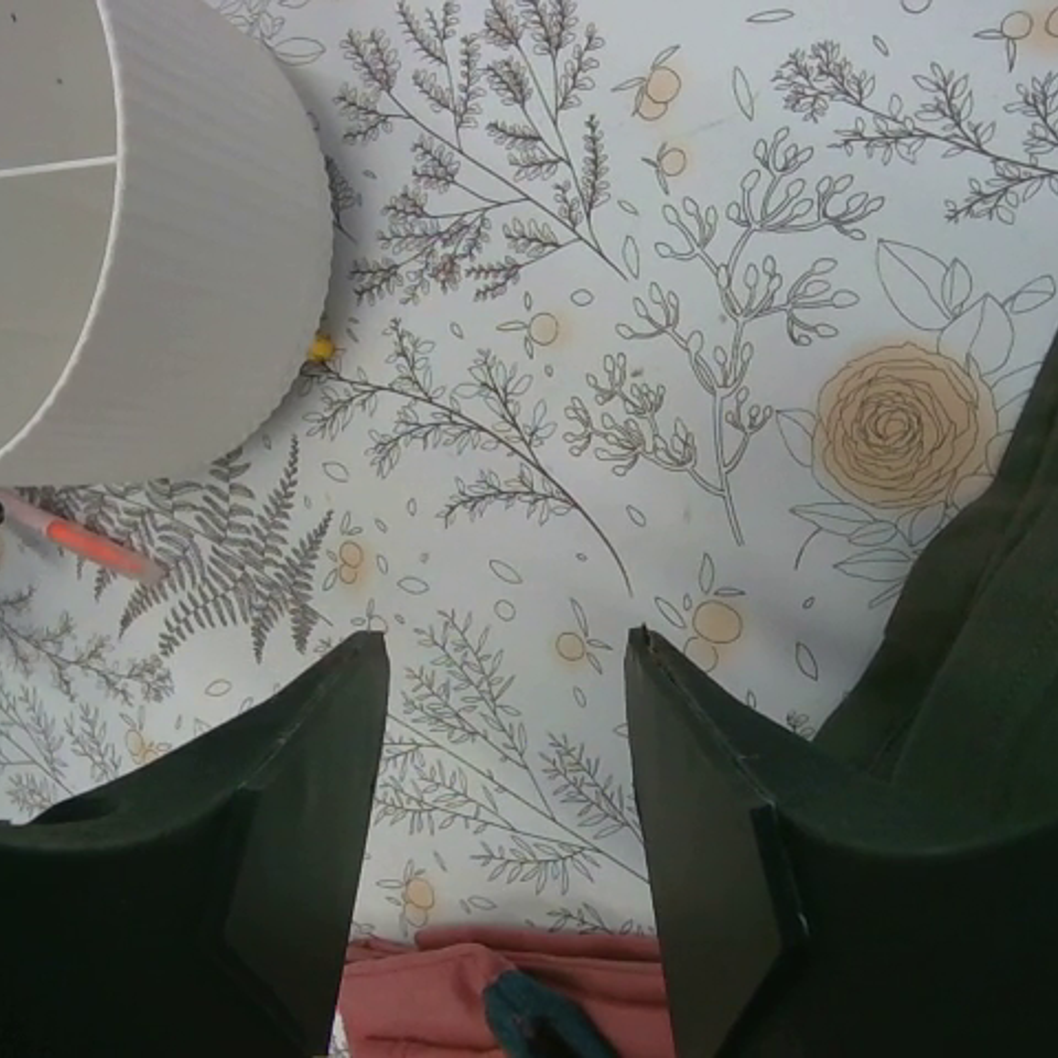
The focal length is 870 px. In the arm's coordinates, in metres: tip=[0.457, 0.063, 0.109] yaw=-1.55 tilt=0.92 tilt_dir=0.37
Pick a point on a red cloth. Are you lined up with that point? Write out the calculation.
Red cloth: at (411, 1001)
Going straight down, the gripper lands at: (654, 601)
Gap right in the image ≈ -0.067 m
Gap up in the image ≈ -0.119 m
Image right, in the arm's axes = (cos(yaw), sin(yaw)) = (cos(-1.55), sin(-1.55)) = (0.021, -1.000)
Image up, in the arm's axes = (-sin(yaw), cos(yaw)) = (1.000, 0.021)
Move = gap right · image right + gap up · image up = -0.067 · (0.021, -1.000) + (-0.119) · (1.000, 0.021) = (-0.120, 0.065) m
Target = tip + move = (0.457, 0.063) + (-0.120, 0.065) = (0.337, 0.128) m
Distance to move = √((-0.120)² + 0.065²) = 0.136 m
Lined up (within 0.02 m)? 0.136 ≥ 0.02, so no
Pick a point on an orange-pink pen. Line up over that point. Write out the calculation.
Orange-pink pen: at (58, 530)
Going straight down, the gripper lands at: (654, 601)
Gap right in the image ≈ -0.231 m
Gap up in the image ≈ 0.019 m
Image right, in the arm's axes = (cos(yaw), sin(yaw)) = (cos(-1.55), sin(-1.55)) = (0.021, -1.000)
Image up, in the arm's axes = (-sin(yaw), cos(yaw)) = (1.000, 0.021)
Move = gap right · image right + gap up · image up = -0.231 · (0.021, -1.000) + 0.019 · (1.000, 0.021) = (0.014, 0.231) m
Target = tip + move = (0.457, 0.063) + (0.014, 0.231) = (0.471, 0.294) m
Distance to move = √(0.014² + 0.231²) = 0.231 m
Already lined up (within 0.02 m)? 0.231 ≥ 0.02, so no
